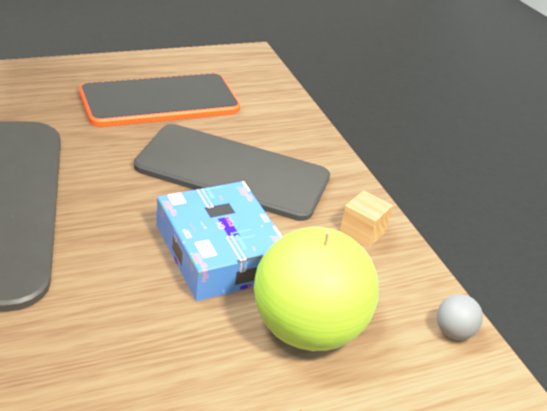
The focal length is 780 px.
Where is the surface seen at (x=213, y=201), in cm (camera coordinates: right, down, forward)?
(-4.5, -0.3, 58.1)

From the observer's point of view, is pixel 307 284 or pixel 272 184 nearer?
pixel 307 284

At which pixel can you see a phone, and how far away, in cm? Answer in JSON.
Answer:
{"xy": [233, 163], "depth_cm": 65.9}

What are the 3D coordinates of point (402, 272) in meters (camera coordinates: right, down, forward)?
(0.098, 0.051, 0.587)

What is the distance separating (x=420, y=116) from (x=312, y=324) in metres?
2.17

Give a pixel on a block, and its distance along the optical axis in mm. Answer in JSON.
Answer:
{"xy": [366, 218], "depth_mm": 593}

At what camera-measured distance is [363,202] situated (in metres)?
0.61

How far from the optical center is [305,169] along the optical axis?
0.67 m

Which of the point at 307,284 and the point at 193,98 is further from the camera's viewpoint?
the point at 193,98

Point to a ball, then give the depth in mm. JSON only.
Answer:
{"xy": [459, 317], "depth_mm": 519}

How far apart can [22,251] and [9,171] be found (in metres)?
0.10

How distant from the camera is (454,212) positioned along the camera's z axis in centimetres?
215.8

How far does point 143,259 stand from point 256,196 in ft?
0.37

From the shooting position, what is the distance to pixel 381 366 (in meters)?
0.51

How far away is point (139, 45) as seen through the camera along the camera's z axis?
271.1cm

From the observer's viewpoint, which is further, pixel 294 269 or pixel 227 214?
pixel 227 214

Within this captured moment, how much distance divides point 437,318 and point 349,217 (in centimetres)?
11.1

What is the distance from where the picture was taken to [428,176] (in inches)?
89.91

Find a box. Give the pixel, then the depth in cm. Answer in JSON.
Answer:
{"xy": [215, 237], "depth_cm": 54.9}

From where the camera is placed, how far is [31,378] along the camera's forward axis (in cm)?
46.9

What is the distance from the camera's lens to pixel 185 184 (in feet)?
2.08
